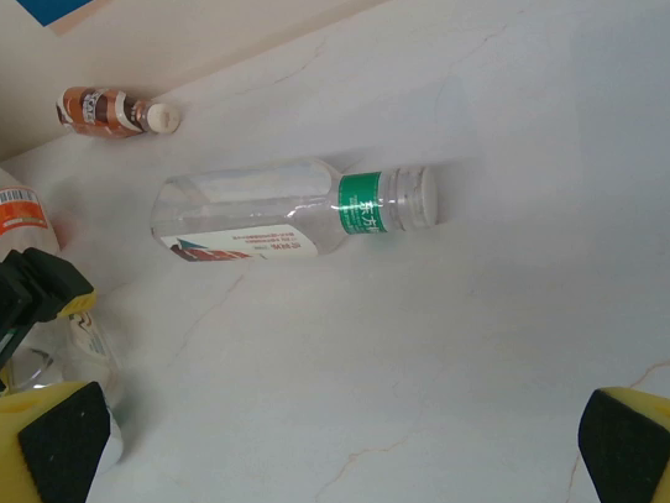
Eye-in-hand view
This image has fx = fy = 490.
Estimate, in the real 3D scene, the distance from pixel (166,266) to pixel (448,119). 26.9 cm
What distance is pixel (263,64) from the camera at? 53.5 cm
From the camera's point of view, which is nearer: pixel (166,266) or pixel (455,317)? pixel (455,317)
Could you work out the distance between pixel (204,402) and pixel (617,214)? 28.7 cm
